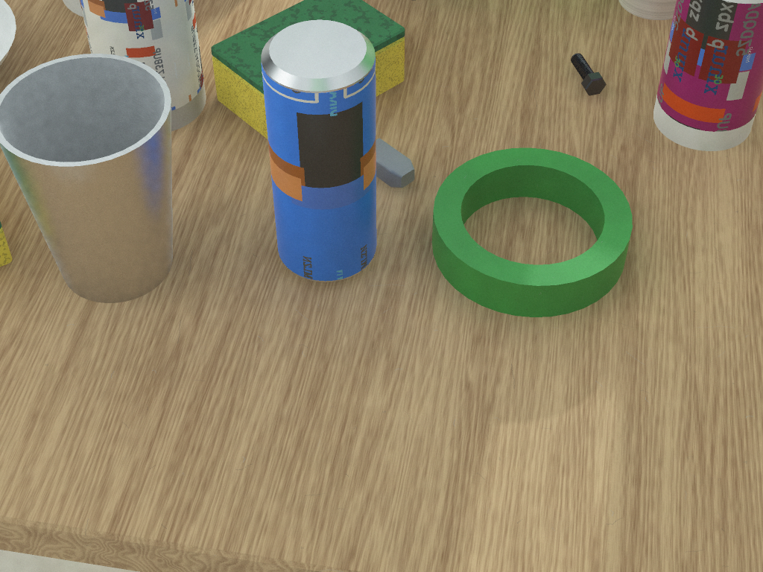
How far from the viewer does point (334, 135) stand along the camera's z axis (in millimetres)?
567

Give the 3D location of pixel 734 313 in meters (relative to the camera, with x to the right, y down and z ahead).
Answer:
(0.182, 0.014, 0.630)

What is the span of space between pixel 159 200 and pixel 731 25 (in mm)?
316

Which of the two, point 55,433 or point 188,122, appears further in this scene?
point 188,122

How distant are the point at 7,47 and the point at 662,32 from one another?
414 mm

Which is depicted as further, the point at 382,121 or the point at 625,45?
the point at 625,45

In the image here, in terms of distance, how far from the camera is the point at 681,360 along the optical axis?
0.609 metres

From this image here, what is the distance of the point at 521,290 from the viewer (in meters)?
0.614

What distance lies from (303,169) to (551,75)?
24.4cm

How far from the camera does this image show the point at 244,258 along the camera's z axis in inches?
25.84

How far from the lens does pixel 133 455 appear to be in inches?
22.44

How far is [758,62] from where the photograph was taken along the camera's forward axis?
0.674 metres

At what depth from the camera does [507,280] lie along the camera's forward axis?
61.3 cm

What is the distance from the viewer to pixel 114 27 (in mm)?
670

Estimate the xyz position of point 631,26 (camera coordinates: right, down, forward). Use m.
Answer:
(0.164, -0.170, 0.800)

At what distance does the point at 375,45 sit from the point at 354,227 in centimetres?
15.3

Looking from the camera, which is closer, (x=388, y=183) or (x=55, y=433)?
(x=55, y=433)
